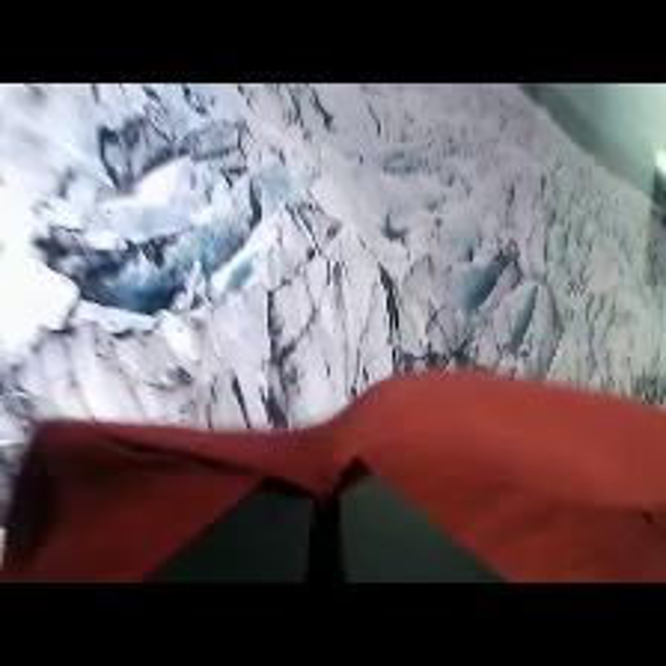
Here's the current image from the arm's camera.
<question>between the spot at column 602, row 254 and the spot at column 203, row 289 which is further from camera</question>
<answer>I'd go with the spot at column 602, row 254.</answer>
<question>I want to know how far the spot at column 307, row 188 is from the camera. (Unit: cm)</question>
<answer>The spot at column 307, row 188 sits about 35.7 cm away.</answer>
<question>What distance separates the spot at column 242, row 159 from the camera, in cm?</question>
<answer>I'd say 33.1 cm.</answer>
<question>Find the distance between the spot at column 379, row 310 and the camera. (Unit: cm)</question>
<answer>The camera is 38.3 cm from the spot at column 379, row 310.</answer>
<question>depth of the spot at column 376, row 272
(Unit: cm)</question>
<answer>Looks like 38.4 cm.</answer>
